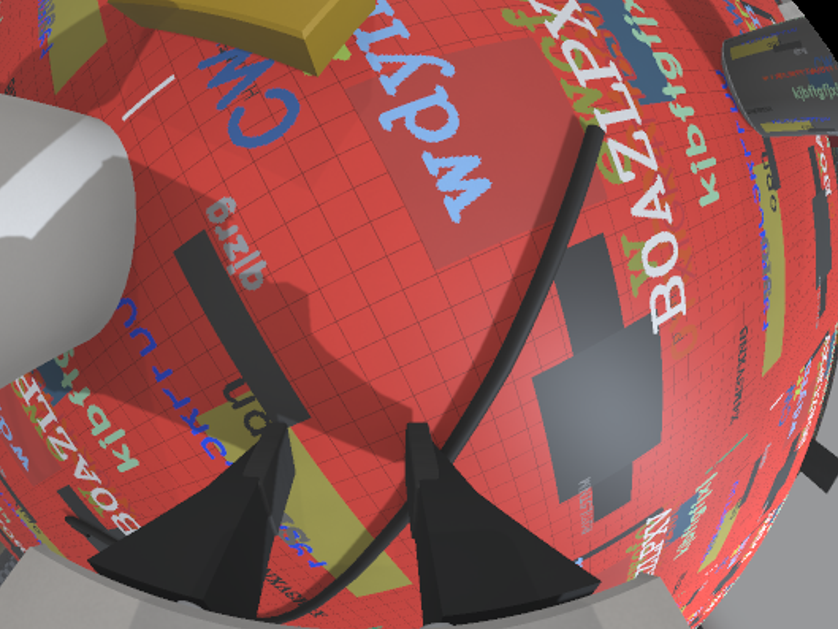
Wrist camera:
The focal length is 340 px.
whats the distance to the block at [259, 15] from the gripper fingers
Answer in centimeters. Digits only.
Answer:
12.2
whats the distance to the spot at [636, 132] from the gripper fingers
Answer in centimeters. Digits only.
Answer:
14.5
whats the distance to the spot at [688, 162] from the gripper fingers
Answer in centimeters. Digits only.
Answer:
16.4
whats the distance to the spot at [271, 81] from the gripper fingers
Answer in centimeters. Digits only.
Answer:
11.3
